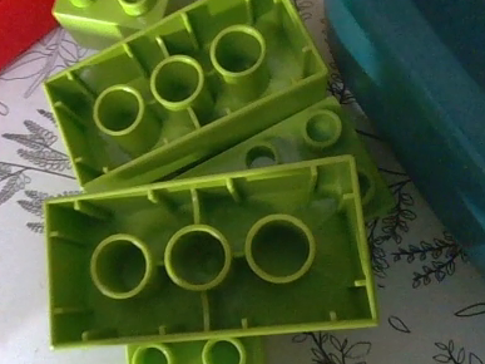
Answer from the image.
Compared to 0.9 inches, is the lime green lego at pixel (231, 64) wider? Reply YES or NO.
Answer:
YES
